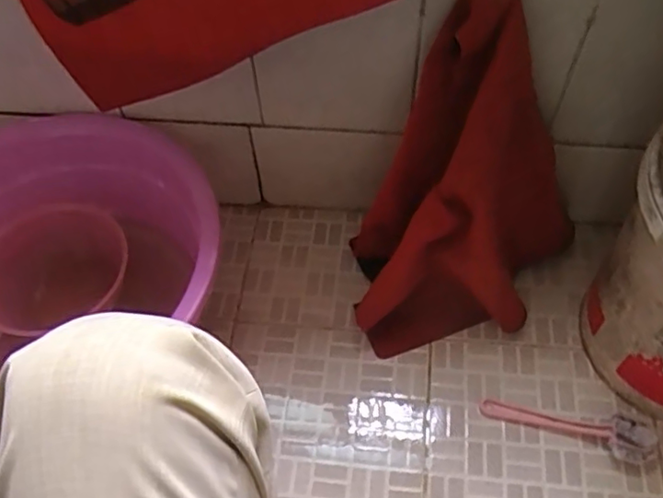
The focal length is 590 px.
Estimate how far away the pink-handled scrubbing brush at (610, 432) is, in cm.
78.0
